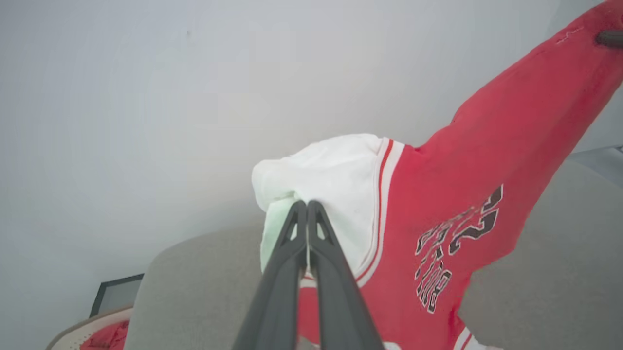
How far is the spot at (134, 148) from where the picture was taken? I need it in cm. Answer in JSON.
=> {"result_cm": 50.8}
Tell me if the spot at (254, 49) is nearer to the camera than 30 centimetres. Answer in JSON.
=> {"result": false}
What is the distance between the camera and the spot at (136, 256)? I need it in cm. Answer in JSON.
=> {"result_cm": 69.6}
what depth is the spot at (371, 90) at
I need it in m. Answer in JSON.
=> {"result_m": 0.541}
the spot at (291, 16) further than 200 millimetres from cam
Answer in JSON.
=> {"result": true}
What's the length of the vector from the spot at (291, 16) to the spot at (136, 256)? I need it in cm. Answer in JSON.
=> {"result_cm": 76.4}
